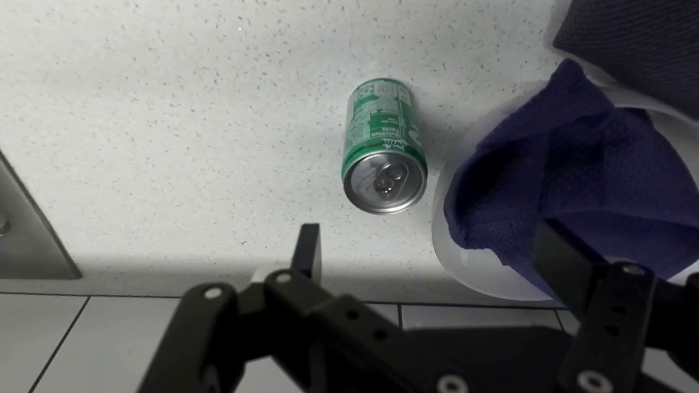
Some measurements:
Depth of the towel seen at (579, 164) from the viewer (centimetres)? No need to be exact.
Its depth is about 31 centimetres.
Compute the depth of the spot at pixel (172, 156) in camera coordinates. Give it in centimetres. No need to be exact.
Maybe 37 centimetres.
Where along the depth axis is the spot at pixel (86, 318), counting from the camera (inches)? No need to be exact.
It's about 19 inches away.
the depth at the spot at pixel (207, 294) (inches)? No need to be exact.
4 inches or so.
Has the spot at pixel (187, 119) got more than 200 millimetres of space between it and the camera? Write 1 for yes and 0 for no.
1
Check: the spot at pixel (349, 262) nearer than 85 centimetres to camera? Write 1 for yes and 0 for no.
1
